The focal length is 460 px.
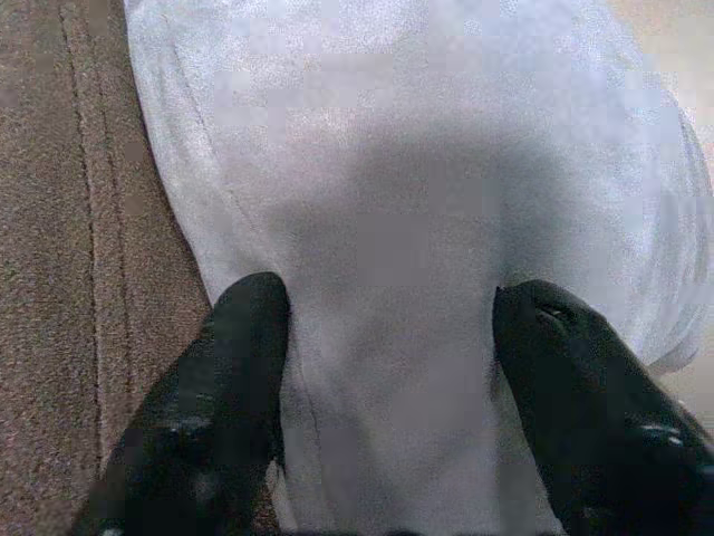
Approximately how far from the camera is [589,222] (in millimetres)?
117

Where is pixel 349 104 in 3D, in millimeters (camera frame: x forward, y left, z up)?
(99, 2, 35)

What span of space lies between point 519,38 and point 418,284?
0.221 ft

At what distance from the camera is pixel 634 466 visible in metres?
0.060

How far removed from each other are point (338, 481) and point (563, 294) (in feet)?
0.186

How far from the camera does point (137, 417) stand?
61 mm

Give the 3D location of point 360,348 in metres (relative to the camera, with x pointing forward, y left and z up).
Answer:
(0.094, 0.000, -0.017)

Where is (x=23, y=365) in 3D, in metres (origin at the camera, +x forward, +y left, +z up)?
(0.088, 0.065, -0.019)

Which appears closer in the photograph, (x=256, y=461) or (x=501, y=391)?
(x=256, y=461)

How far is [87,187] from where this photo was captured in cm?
11.5

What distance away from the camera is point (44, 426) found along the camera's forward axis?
8.4cm

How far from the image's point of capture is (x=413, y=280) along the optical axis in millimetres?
97

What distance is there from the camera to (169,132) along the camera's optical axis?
0.112 meters

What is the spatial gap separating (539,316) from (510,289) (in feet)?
0.045

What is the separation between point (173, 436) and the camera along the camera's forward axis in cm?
5.9

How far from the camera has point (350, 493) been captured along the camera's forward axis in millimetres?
90

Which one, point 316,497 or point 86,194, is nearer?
point 316,497

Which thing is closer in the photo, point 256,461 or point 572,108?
point 256,461

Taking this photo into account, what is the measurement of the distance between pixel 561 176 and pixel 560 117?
16mm

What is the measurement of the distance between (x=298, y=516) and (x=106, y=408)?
0.044 metres

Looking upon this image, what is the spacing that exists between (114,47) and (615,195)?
15.1 cm
